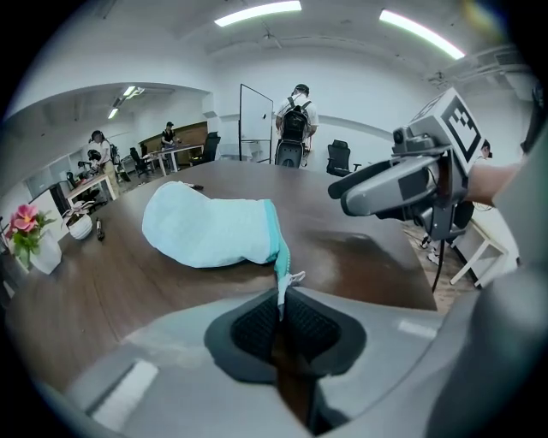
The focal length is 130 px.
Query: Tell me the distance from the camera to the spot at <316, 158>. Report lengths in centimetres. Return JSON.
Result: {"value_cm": 265.3}
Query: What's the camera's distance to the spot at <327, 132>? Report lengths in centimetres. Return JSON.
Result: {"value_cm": 228.0}
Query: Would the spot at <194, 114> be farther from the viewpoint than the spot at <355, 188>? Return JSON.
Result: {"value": true}
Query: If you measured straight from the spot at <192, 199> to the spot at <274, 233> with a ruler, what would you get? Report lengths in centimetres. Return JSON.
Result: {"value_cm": 12.1}
